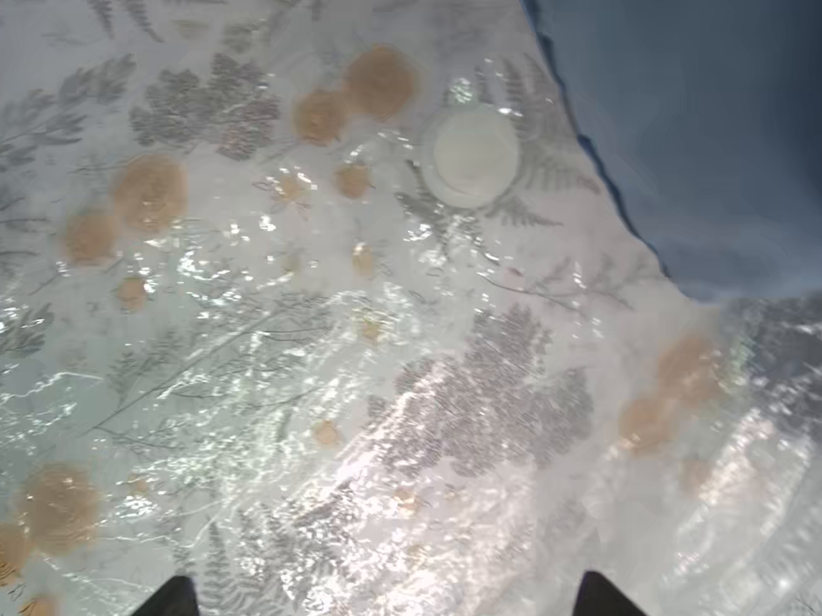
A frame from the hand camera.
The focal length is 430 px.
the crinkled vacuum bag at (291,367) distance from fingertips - 0.162 metres
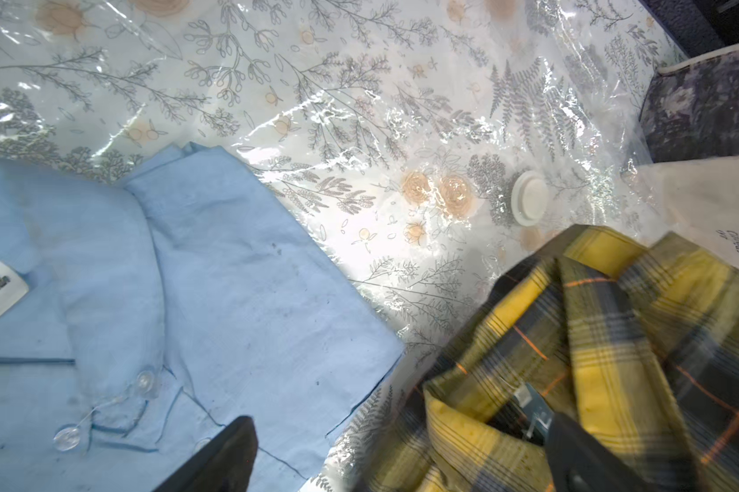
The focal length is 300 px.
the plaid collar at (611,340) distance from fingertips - 0.153 metres
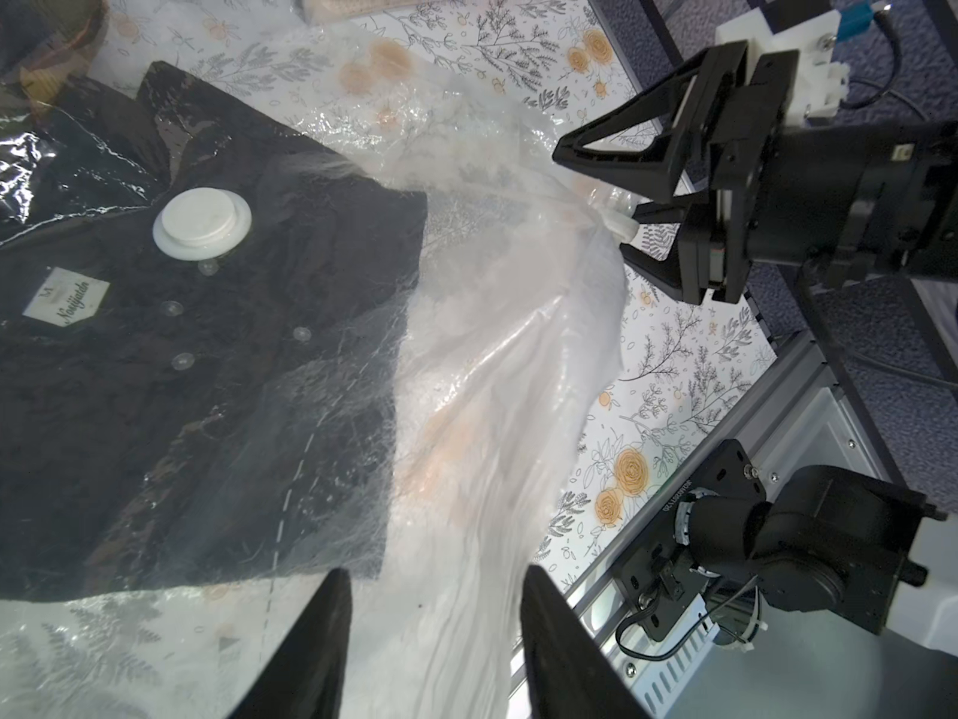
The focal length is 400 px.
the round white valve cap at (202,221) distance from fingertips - 0.249 metres
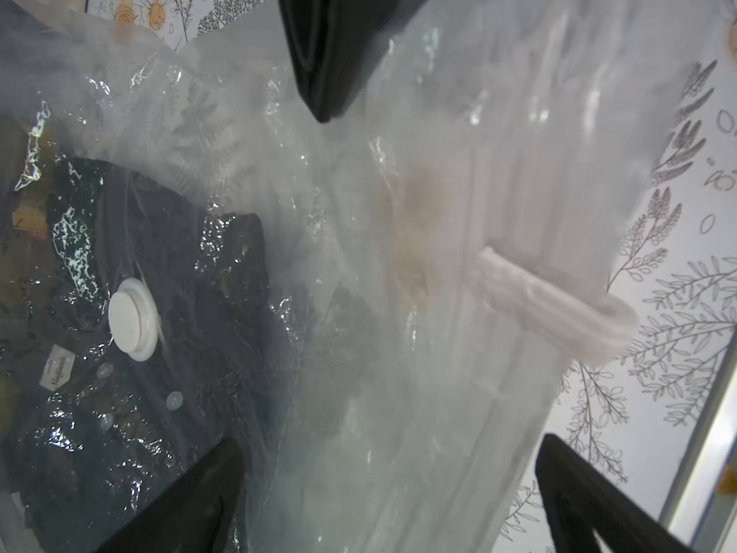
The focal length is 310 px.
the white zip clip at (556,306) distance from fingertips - 0.105 metres
